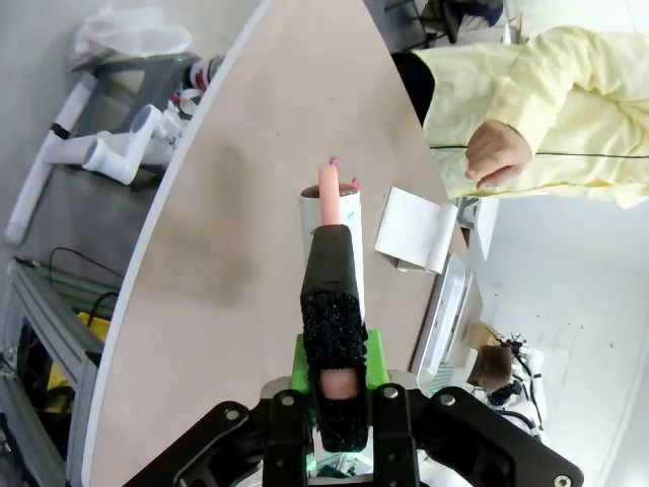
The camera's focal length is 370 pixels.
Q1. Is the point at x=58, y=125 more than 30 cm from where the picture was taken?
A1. yes

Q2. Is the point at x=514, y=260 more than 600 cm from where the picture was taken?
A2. no

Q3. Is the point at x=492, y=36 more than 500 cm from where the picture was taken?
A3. no

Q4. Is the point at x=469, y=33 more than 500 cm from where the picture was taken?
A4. no

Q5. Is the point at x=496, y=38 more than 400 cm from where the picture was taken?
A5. no

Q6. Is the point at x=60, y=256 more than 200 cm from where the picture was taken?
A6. no

